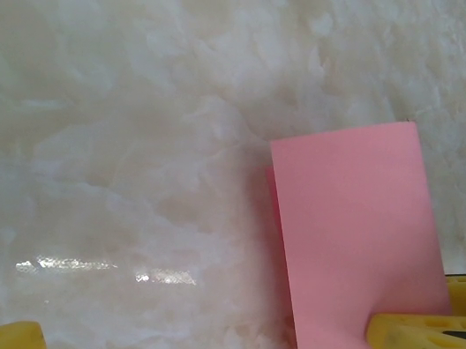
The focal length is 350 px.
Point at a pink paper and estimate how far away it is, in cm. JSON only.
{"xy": [361, 242], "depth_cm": 15.8}
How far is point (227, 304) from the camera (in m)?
0.188
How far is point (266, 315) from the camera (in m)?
0.202
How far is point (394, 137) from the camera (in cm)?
15.6
